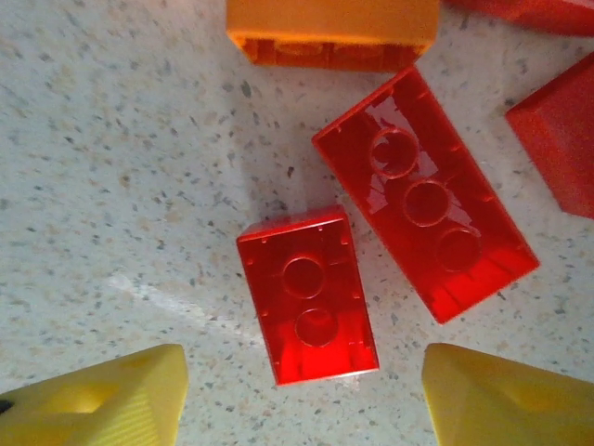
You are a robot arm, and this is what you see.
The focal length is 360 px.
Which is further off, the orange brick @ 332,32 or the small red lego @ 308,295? small red lego
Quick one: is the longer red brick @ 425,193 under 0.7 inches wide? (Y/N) N.
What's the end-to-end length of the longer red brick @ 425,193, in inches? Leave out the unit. 2.5
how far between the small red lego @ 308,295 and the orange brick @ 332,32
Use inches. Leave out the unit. 2.7
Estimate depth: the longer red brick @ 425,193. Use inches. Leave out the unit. 3.8
